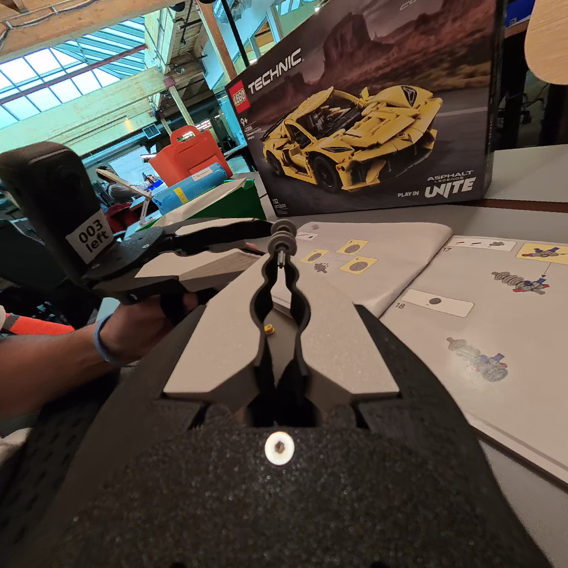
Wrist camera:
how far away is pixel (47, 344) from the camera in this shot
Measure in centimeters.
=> about 27 cm
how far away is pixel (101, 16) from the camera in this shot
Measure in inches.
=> about 138 in
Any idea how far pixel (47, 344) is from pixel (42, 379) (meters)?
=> about 0.04 m
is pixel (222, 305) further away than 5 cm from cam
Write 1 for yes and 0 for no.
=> 1
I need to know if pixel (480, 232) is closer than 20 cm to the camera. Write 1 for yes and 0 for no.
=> 0
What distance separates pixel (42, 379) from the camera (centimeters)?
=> about 27 cm
